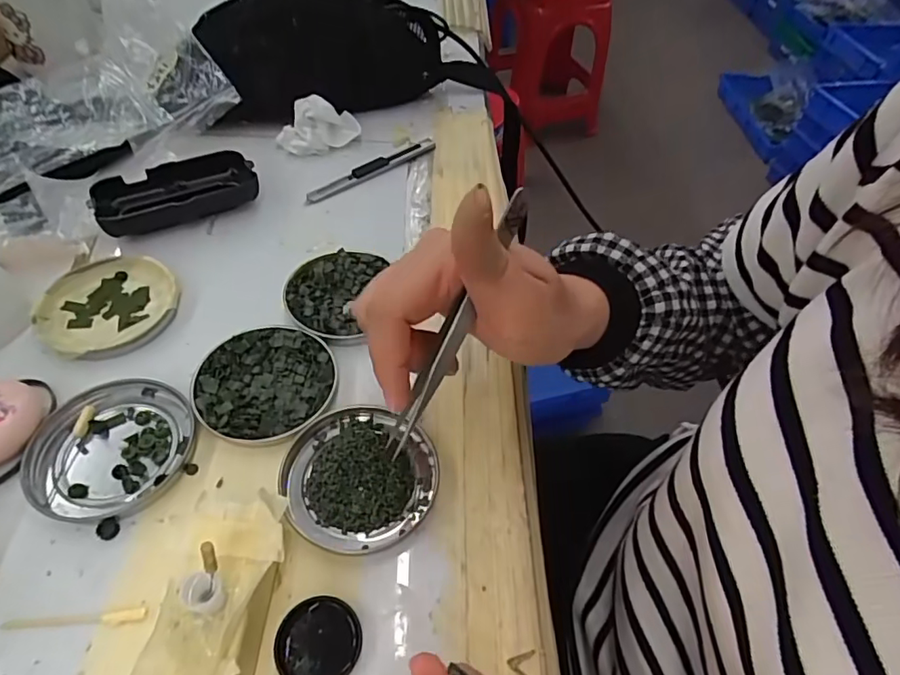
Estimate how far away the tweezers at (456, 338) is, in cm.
22.9
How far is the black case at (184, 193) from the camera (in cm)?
40.1
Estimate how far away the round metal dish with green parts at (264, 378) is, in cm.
31.1
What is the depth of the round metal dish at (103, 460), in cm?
28.3
